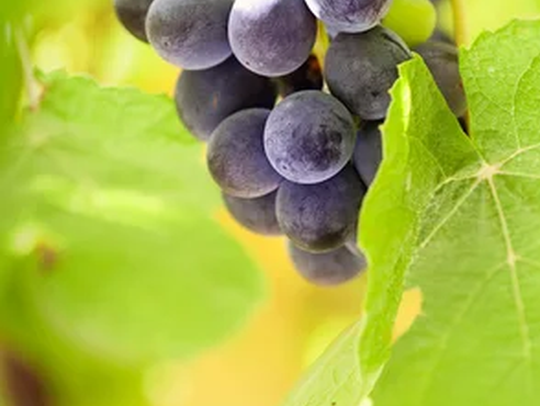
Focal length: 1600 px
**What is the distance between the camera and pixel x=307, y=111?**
around 0.238 meters

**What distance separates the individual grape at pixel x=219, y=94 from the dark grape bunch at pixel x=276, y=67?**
around 0.019 meters

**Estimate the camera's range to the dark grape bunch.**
around 0.240 meters

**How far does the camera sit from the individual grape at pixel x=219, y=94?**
around 0.255 meters

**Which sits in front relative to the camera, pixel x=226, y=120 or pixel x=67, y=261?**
pixel x=226, y=120

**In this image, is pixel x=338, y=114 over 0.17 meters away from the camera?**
yes

